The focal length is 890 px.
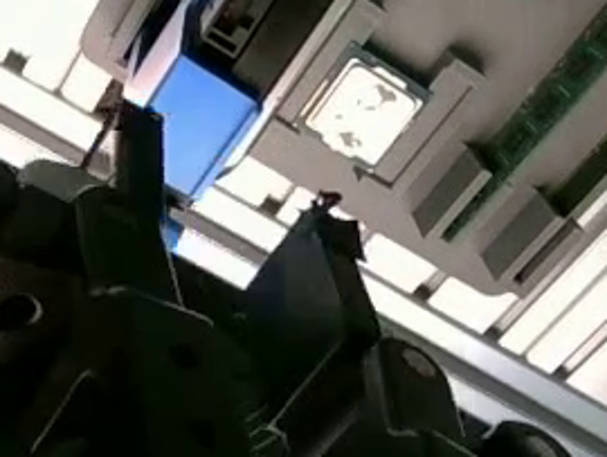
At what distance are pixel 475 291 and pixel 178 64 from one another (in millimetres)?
248

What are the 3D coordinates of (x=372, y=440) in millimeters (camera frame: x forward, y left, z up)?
(113, -8, -26)

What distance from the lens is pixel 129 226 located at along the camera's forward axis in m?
0.12

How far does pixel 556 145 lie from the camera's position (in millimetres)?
367

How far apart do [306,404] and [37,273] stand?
0.146ft

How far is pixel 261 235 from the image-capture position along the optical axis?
0.38 metres

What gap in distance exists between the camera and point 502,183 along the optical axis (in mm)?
343

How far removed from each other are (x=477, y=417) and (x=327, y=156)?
0.16 m

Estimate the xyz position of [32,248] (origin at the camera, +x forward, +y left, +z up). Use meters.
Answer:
(0.111, 0.035, -0.003)

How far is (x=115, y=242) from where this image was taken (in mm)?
112

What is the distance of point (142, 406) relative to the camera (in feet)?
0.26

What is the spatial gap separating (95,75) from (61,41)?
0.060ft

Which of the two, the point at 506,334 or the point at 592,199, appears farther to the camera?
the point at 506,334

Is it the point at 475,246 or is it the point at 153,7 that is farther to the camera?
the point at 475,246

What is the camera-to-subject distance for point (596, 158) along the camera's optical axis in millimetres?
366

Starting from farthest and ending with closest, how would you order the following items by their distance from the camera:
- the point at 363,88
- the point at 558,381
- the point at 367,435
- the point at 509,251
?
the point at 558,381 → the point at 509,251 → the point at 363,88 → the point at 367,435

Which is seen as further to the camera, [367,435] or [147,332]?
[367,435]

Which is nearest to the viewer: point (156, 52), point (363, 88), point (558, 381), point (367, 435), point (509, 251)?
point (367, 435)

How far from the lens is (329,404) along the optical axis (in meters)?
0.13

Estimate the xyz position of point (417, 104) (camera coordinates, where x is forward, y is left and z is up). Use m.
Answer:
(0.342, -0.040, 0.045)

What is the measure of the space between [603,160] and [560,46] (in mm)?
48

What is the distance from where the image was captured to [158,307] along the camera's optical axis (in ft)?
0.31

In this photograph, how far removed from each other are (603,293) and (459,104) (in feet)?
0.40
